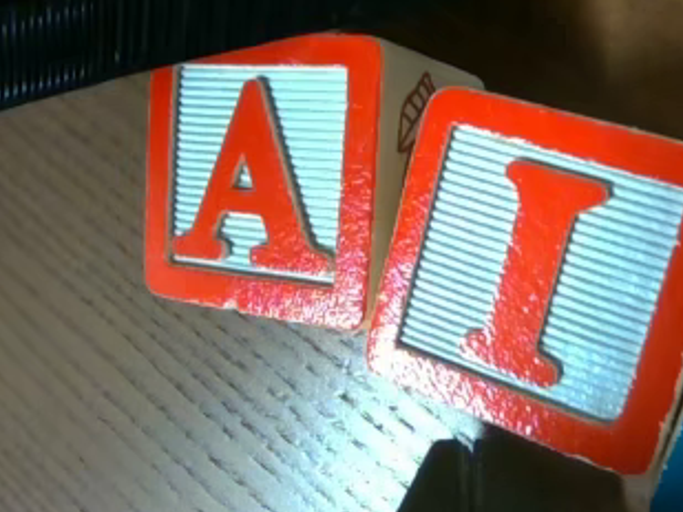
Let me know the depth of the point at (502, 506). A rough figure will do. 74 mm
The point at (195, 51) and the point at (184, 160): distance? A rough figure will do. 17 mm
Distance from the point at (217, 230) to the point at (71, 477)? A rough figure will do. 82 mm
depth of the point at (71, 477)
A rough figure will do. 143 mm
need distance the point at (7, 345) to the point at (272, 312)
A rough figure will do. 88 mm
